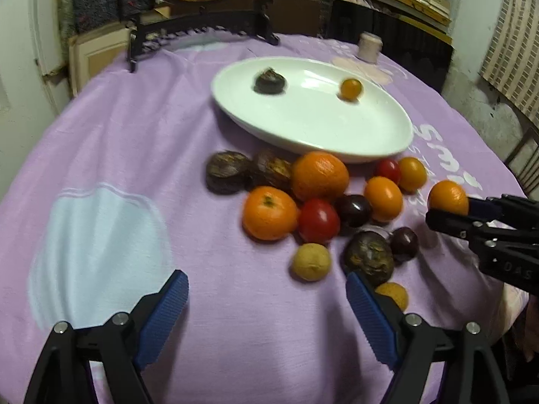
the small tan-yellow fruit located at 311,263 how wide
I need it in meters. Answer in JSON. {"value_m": 0.024}
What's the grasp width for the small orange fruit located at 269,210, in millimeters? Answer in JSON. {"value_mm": 37}
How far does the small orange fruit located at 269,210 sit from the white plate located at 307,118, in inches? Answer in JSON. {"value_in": 6.3}
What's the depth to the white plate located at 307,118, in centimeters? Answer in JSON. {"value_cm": 25.8}
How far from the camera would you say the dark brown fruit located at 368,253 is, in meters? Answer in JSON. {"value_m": 0.142}
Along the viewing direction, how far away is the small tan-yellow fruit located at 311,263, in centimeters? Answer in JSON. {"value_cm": 13.7}
